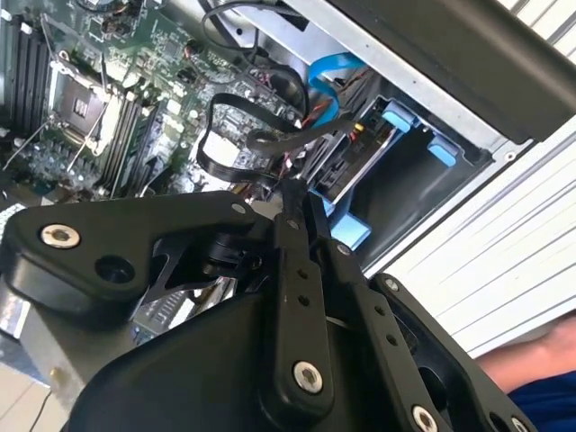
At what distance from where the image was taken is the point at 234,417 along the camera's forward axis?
0.200ft

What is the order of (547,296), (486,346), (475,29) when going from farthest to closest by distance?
(486,346) → (547,296) → (475,29)

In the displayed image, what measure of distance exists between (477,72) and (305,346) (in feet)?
0.497

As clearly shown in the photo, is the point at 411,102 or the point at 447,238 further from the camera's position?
the point at 447,238

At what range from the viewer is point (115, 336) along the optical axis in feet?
0.230

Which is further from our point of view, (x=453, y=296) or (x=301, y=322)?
(x=453, y=296)

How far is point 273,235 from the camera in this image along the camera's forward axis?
0.379 ft

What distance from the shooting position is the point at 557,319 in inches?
22.37

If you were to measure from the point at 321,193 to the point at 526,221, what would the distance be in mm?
258

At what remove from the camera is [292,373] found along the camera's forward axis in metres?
0.064

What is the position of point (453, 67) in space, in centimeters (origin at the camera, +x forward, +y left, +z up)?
(16.1, -7.6, 6.7)

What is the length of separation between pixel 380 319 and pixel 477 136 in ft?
0.424

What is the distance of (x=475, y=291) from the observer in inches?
16.81

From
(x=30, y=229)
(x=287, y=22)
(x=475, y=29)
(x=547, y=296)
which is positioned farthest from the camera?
(x=547, y=296)

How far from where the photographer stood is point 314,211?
0.145m

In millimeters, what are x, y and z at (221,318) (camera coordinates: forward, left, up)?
(78, 14, -23)

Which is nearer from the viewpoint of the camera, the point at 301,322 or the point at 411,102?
the point at 301,322

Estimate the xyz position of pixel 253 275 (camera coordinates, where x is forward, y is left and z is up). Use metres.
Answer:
(0.112, 0.010, -0.019)

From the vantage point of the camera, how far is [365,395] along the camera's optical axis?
2.96 inches

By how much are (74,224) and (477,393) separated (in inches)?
3.90

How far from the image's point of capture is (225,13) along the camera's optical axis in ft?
1.059

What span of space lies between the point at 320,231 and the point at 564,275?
385 millimetres

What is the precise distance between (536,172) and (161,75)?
379 mm
